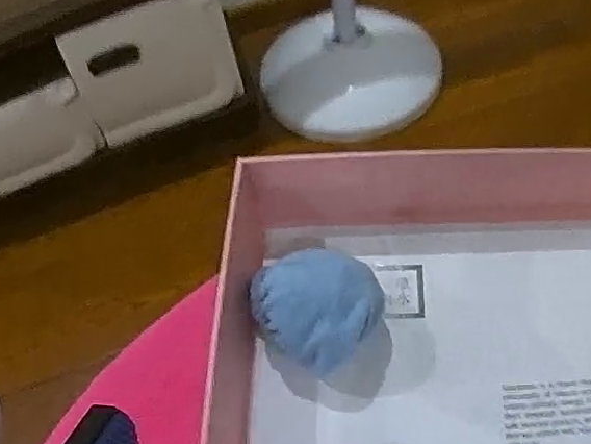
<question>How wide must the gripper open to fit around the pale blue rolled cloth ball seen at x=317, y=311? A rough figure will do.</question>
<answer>around 5cm</answer>
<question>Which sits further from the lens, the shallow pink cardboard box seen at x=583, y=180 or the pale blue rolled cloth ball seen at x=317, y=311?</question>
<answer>the shallow pink cardboard box</answer>
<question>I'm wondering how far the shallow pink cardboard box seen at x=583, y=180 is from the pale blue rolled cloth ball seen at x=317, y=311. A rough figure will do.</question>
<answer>around 13cm</answer>
